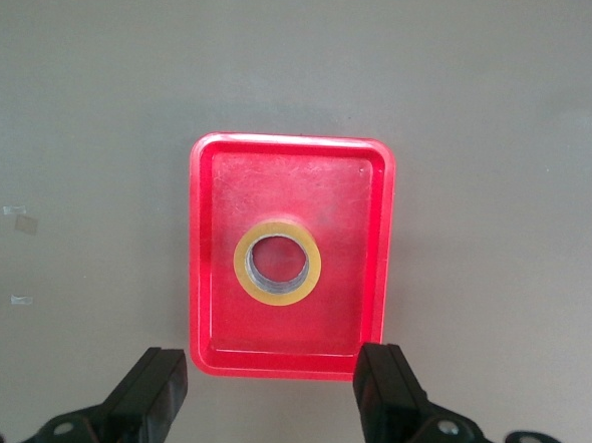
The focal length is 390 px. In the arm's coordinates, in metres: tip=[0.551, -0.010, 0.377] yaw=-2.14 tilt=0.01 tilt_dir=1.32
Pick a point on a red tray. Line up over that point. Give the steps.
Red tray: pixel (290, 211)
Where the gripper would land: (292, 240)
Error right in the picture ~ -0.002 m
Error up in the picture ~ 0.040 m
Picture right, in the arm's axes = (cos(yaw), sin(yaw)) = (cos(-2.14), sin(-2.14)) = (-0.539, -0.842)
Picture up, in the arm's axes = (-sin(yaw), cos(yaw)) = (0.842, -0.539)
Move = error right * picture right + error up * picture up = -0.002 * (-0.539, -0.842) + 0.040 * (0.842, -0.539) = (0.035, -0.020) m
Goal = tip + move = (0.551, -0.010) + (0.035, -0.020) = (0.586, -0.030) m
Distance to move = sqrt(0.035**2 + (-0.020)**2) = 0.040 m
Lined up before the move (within 0.02 m)? 0.040 >= 0.02, so no
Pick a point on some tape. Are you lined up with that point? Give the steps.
Tape: pixel (279, 294)
Where the gripper would land: (292, 240)
Error right in the picture ~ -0.017 m
Error up in the picture ~ -0.064 m
Picture right, in the arm's axes = (cos(yaw), sin(yaw)) = (cos(-2.14), sin(-2.14)) = (-0.539, -0.842)
Picture up, in the arm's axes = (-sin(yaw), cos(yaw)) = (0.842, -0.539)
Move = error right * picture right + error up * picture up = -0.017 * (-0.539, -0.842) + (-0.064) * (0.842, -0.539) = (-0.045, 0.049) m
Goal = tip + move = (0.551, -0.010) + (-0.045, 0.049) = (0.506, 0.039) m
Distance to move = sqrt((-0.045)**2 + 0.049**2) = 0.067 m
Lined up (within 0.02 m)? 0.067 >= 0.02, so no
